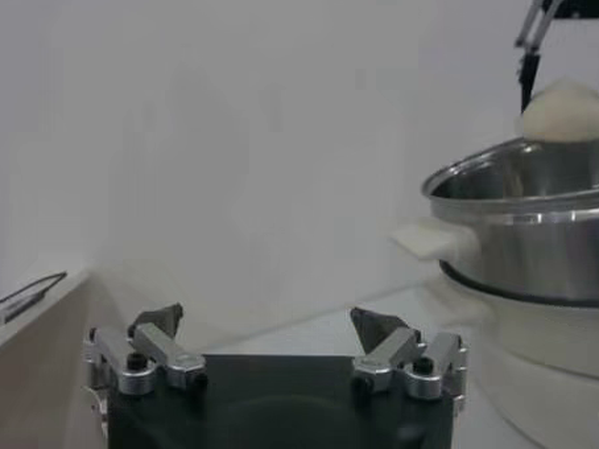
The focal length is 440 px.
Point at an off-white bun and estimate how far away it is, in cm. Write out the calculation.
Position in the image: (567, 112)
Edge pixels: (564, 79), (564, 141)
Size in pixels = 141 - 79 = 62 px
Real size: about 5.5 cm
Depth = focal length * real size / size in pixels = 440 * 5.5 / 62 = 39.0 cm
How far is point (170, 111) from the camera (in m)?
0.702
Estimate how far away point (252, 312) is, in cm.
75.1
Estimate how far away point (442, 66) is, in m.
0.666
